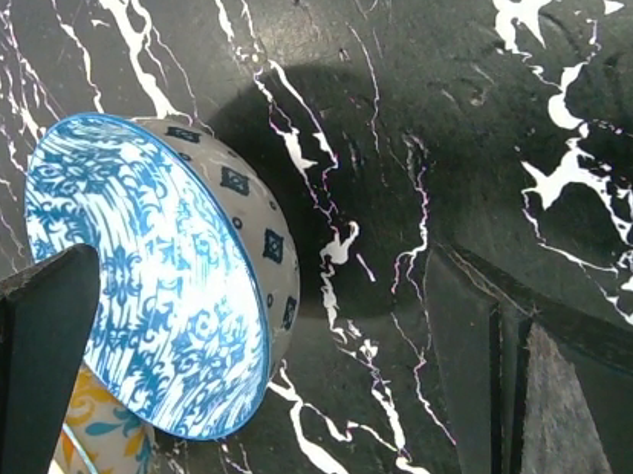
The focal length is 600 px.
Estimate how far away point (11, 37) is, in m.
0.300
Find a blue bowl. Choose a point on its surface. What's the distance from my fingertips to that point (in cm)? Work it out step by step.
Where the fingertips would meet: at (261, 255), depth ~ 14.9 cm
Blue bowl: at (179, 341), depth ~ 24.5 cm
Forward = object depth - fingertip depth = 24.5 - 14.9 = 9.6 cm
Right of the fingertips ~ -3.9 cm
Down from the fingertips ~ 4.6 cm
Straight-line distance = sqrt(forward**2 + right**2 + down**2) = sqrt(9.6**2 + (-3.9)**2 + 4.6**2) = 11.3 cm
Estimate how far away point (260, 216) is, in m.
0.177
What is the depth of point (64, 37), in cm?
27.4
